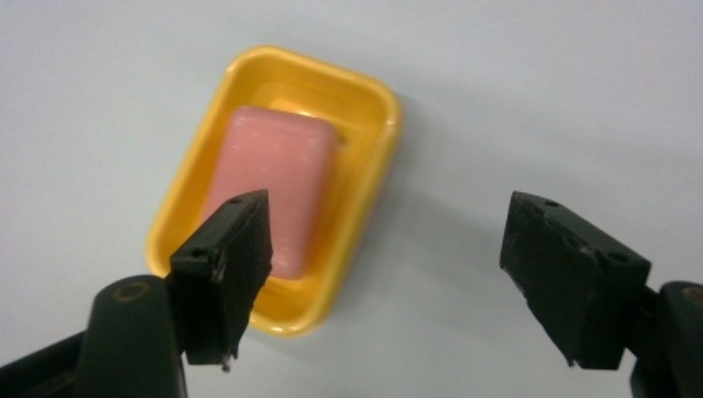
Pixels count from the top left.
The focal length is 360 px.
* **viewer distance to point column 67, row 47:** 0.233 metres
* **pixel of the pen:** no pen in this image
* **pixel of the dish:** column 373, row 100
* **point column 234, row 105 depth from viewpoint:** 0.189 metres
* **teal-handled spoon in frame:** no
